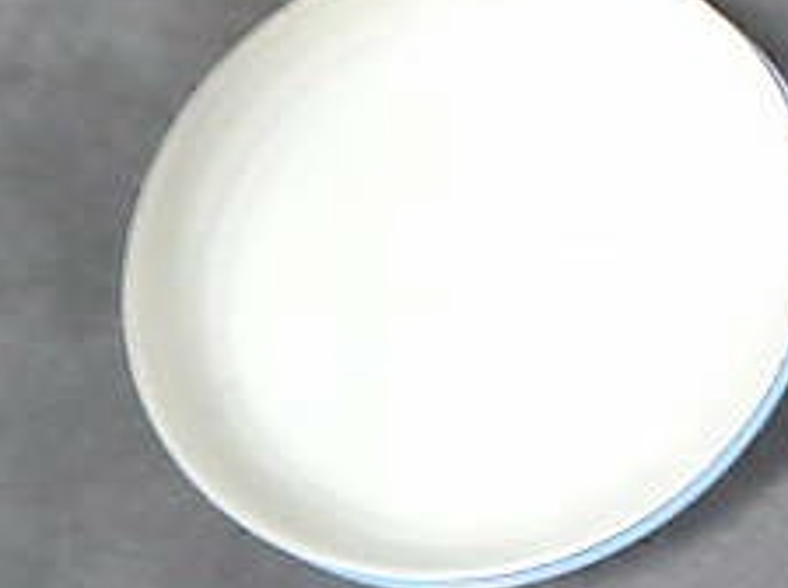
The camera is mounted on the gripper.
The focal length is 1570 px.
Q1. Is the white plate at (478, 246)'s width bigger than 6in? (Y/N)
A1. Y.

